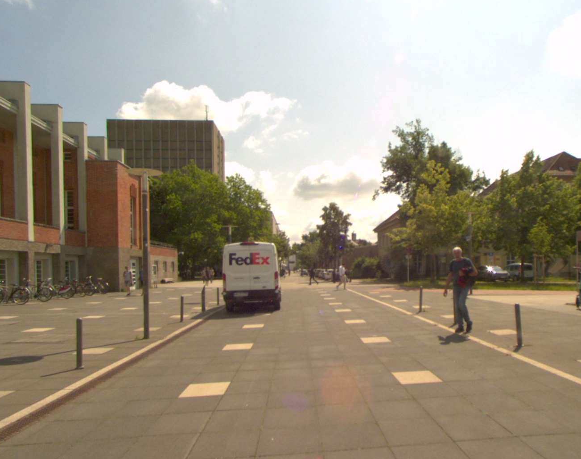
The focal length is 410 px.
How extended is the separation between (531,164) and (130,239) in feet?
99.4

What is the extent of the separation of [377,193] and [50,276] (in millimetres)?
34698

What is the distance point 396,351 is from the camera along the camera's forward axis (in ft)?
24.8

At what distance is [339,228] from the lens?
47.9 m

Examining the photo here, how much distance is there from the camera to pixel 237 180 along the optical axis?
72.8m

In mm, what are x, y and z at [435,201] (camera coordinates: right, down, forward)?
(10852, -2053, 29258)

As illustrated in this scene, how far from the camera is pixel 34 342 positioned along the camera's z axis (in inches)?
401

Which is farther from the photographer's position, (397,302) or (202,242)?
(202,242)

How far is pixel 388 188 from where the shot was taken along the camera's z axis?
5078 cm

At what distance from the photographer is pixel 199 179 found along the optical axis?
66.9 m

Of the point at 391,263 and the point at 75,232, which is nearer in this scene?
the point at 75,232

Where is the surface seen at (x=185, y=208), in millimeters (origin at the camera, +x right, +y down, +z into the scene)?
(-15093, -2829, 63006)

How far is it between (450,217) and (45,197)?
2772 cm

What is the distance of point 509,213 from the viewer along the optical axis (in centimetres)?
2706

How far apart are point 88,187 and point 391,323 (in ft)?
82.4

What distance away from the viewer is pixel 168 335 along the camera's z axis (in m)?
10.7

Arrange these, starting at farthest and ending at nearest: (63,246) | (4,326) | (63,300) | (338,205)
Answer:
(338,205) > (63,246) > (63,300) > (4,326)

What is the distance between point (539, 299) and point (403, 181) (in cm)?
3347

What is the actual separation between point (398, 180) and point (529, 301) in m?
35.3

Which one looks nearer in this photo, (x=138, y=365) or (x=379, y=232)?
(x=138, y=365)

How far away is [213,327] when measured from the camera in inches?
474

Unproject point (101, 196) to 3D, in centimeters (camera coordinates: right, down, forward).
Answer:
(-1280, -209, 3009)

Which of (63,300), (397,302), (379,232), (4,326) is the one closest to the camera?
(4,326)
